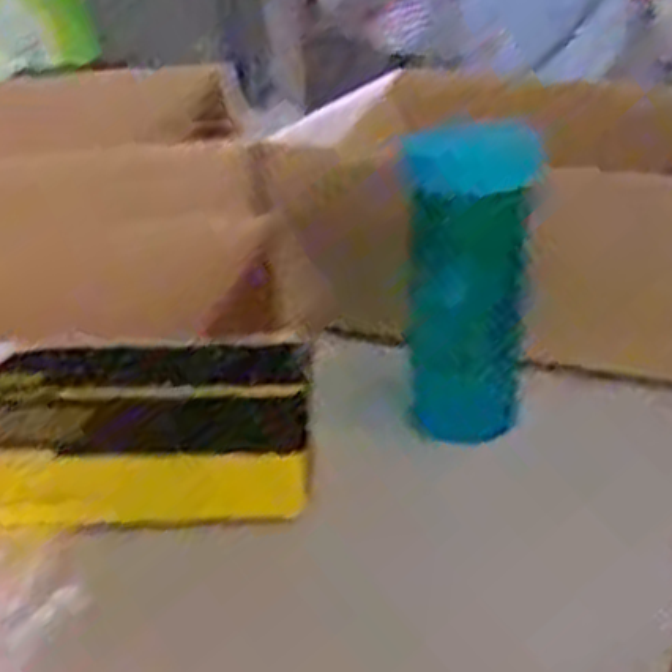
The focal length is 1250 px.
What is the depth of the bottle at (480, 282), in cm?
70.0
